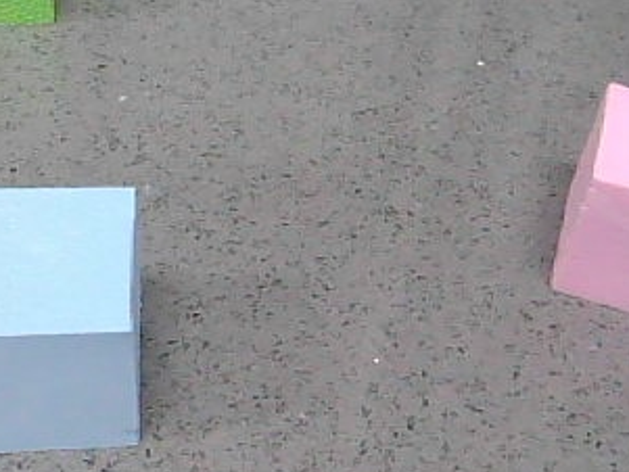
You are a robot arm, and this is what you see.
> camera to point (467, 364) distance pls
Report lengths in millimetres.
373 mm
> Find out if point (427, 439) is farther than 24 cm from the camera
yes
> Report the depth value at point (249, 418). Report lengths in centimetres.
34.9 cm
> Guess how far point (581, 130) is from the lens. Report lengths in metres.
0.471 m
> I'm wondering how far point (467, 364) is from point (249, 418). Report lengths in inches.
3.2 in
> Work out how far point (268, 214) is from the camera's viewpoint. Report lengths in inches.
16.4 in
